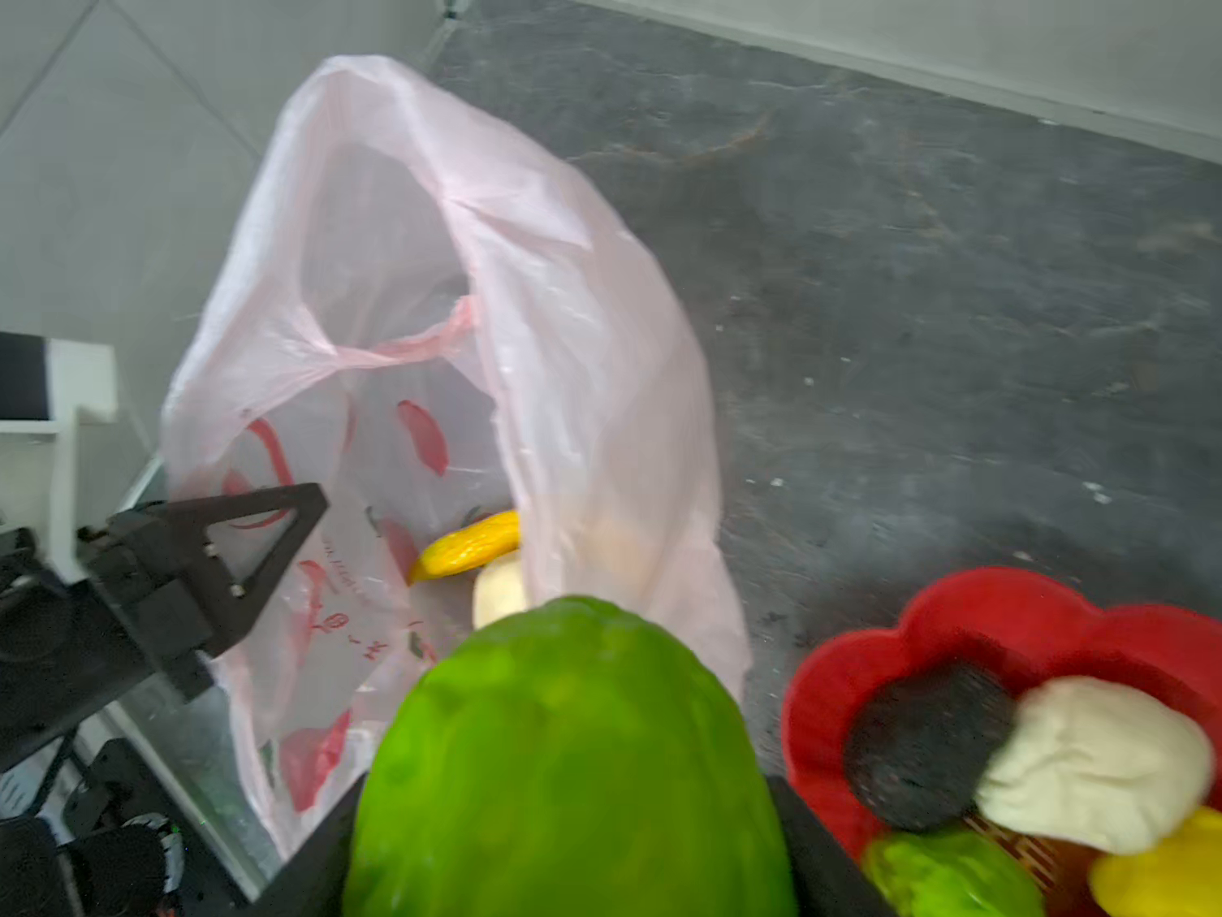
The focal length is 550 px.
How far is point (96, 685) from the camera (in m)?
0.214
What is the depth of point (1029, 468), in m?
0.324
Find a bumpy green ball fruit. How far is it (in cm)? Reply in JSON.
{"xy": [559, 717], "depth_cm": 7.1}
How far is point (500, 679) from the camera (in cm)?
7.5
